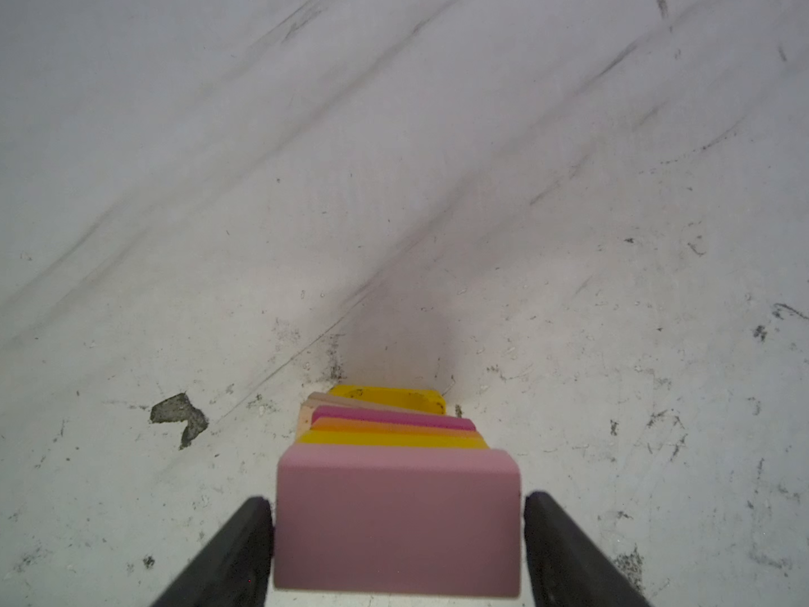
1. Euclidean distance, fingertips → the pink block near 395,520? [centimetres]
~0.7 cm
